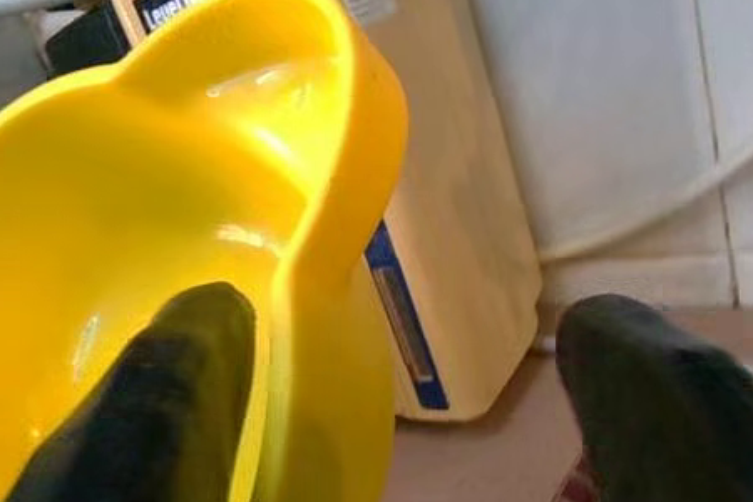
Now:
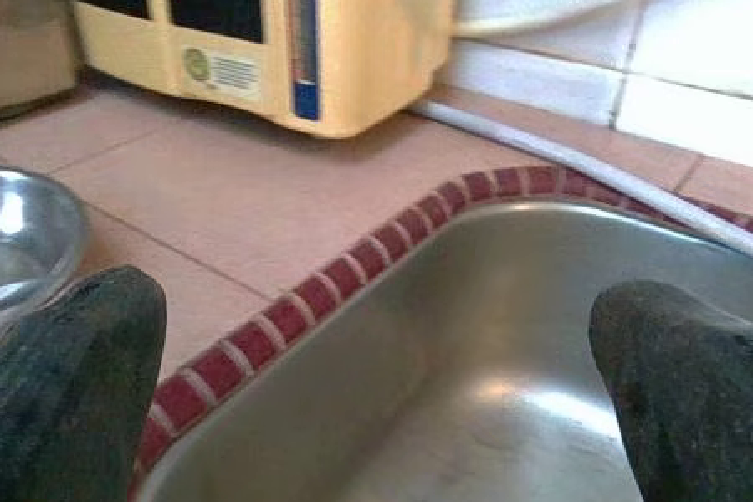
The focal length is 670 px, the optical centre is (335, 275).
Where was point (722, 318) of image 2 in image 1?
on the gripper
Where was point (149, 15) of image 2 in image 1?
hidden
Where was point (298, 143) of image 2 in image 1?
[432, 421]
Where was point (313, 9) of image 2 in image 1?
[415, 318]
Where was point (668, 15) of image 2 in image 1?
out of view
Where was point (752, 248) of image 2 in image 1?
out of view
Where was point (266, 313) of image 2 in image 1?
out of view
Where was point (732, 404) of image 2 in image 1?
on the gripper
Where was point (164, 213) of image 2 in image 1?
out of view
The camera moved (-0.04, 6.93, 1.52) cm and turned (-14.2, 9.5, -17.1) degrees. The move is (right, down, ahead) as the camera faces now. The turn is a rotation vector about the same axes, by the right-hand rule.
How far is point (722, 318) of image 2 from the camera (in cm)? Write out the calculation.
Same point in image 1: it moves with the camera, so can't triangulate
Estimated depth: about 7.9 cm
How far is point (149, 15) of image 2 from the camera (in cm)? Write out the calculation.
Same point in image 1: hidden, so can't triangulate
Estimated depth: about 38.2 cm
